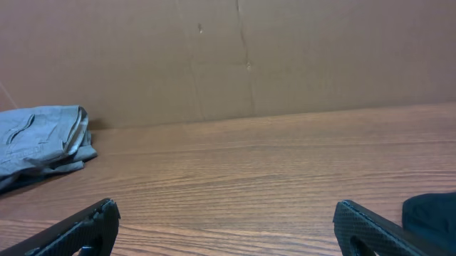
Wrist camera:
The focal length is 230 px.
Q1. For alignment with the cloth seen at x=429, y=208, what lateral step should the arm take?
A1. right: 247 mm

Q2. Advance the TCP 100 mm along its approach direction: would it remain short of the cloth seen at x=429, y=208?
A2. yes

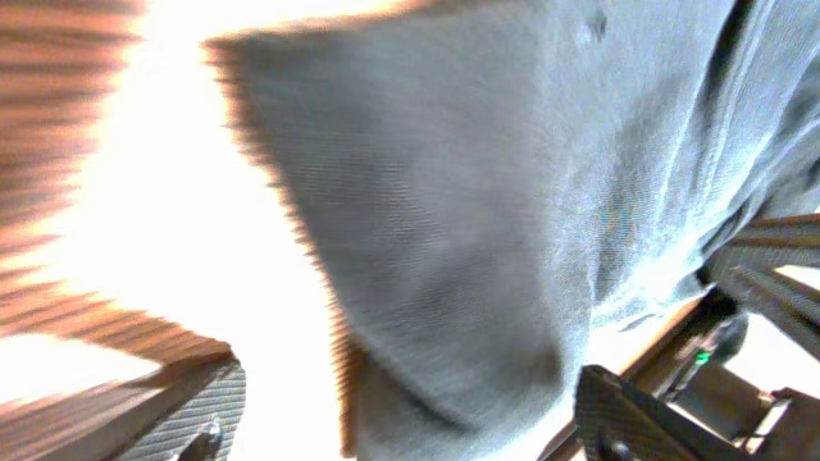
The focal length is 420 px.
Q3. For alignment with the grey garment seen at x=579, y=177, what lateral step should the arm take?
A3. right: 52 mm

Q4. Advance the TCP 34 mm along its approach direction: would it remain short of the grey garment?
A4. yes

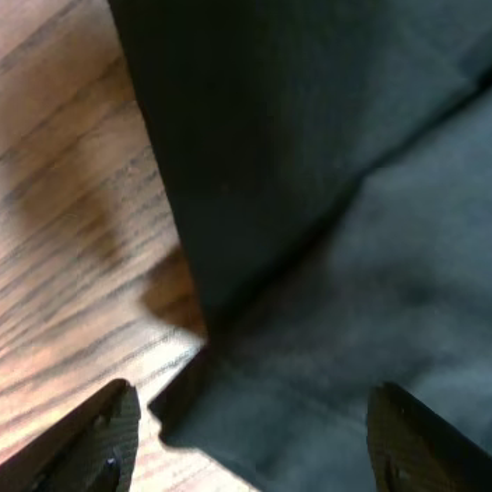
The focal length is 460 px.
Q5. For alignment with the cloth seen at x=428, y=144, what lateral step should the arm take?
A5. right: 43 mm

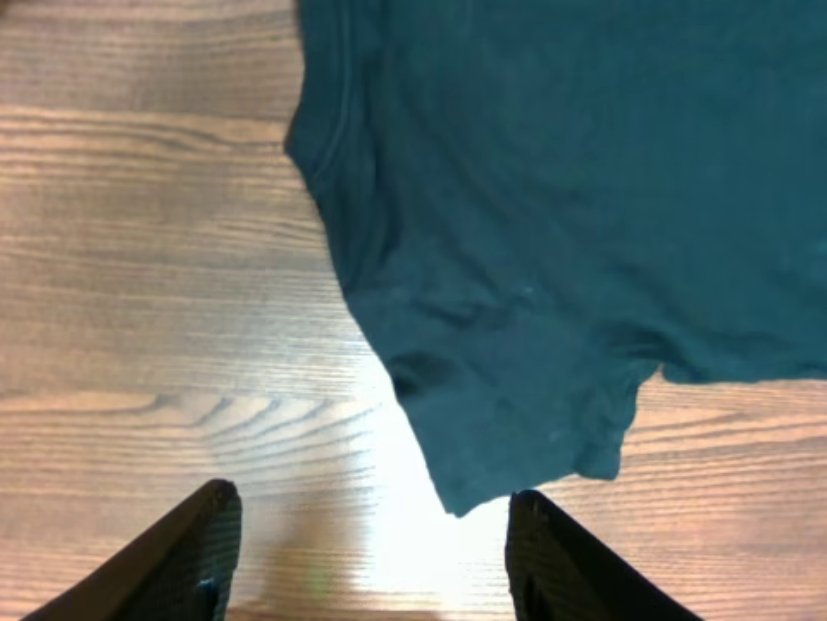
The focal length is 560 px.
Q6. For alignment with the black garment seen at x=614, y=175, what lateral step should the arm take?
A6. right: 122 mm

